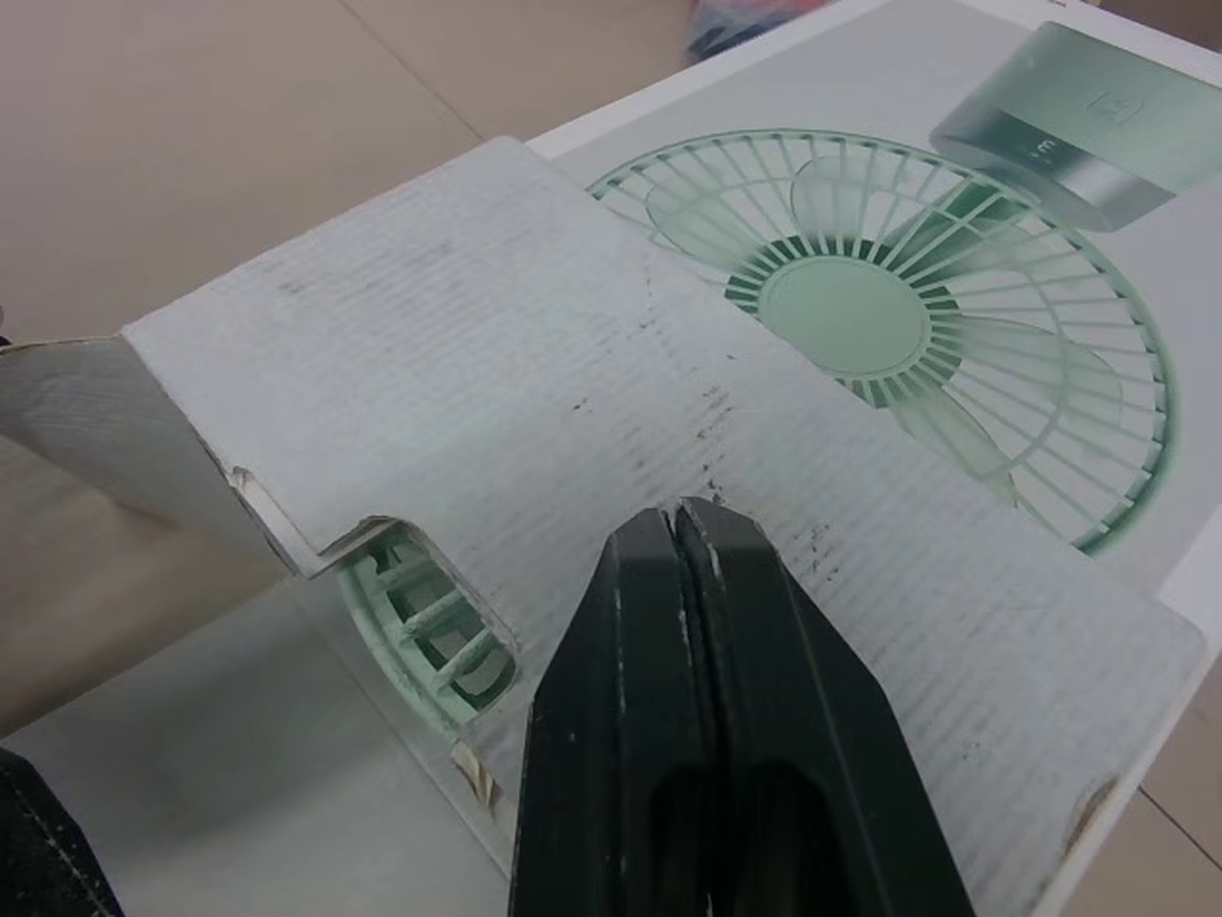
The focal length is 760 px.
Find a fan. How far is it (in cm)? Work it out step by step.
Pixel: (923, 281)
Endpoints: (724, 133), (1165, 462)
Span in pixels = sqrt((1165 - 724)^2 + (462 - 133)^2) = 550 px
Physical span ≈ 10.5 cm
Distance from the camera = focal length * physical span / span in pixels = 760 * 10.5 / 550 = 14.5 cm
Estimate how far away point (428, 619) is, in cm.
10.3
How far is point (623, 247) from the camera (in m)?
0.136
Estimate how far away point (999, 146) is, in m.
0.165
